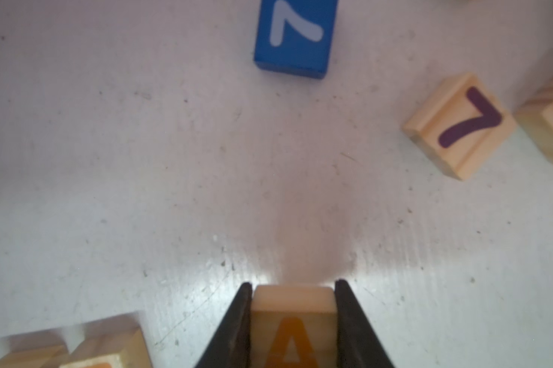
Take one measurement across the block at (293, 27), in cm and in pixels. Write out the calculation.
Physical size: about 2.9 cm
Edges: (258, 22), (332, 33)
Size in pixels = sqrt((332 - 258)^2 + (33 - 22)^2) = 75 px
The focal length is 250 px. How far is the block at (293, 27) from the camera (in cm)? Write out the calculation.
Depth = focal length * physical size / size in pixels = 250 * 2.9 / 75 = 9.7 cm
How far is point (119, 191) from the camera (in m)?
0.120
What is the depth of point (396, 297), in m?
0.124
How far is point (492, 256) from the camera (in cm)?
12.1
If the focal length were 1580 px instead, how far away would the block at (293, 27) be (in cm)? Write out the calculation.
Depth = focal length * physical size / size in pixels = 1580 * 2.9 / 75 = 61.1 cm
